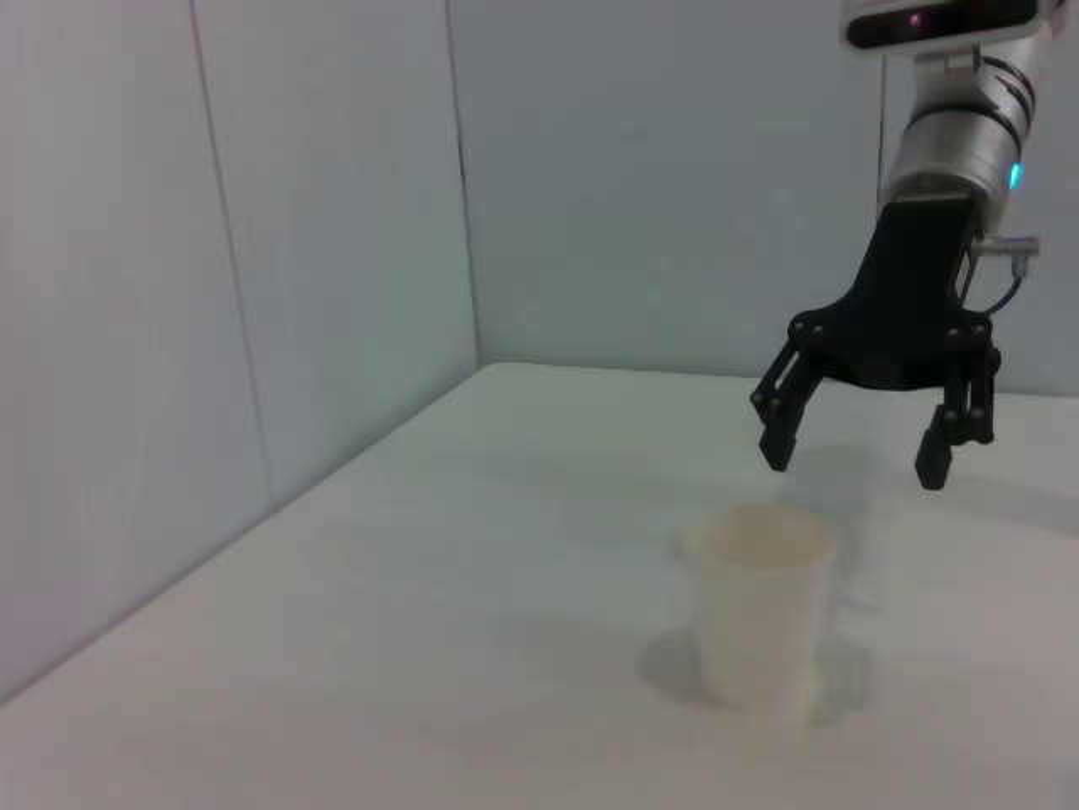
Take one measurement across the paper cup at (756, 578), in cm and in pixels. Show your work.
Physical span ~ 10.0 cm
Edges: (743, 710), (764, 504)
Span in the image = sqrt((764 - 743)**2 + (710 - 504)**2) = 207 px
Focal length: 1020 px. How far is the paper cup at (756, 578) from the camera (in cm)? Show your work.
Distance from the camera = focal length * physical span / span in the image = 1020 * 10.0 / 207 = 49.3 cm
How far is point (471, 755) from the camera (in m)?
0.469
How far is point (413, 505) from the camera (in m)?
0.730
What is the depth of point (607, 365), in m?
1.021
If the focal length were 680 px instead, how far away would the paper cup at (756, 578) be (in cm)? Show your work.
Distance from the camera = focal length * physical span / span in the image = 680 * 10.0 / 207 = 32.9 cm
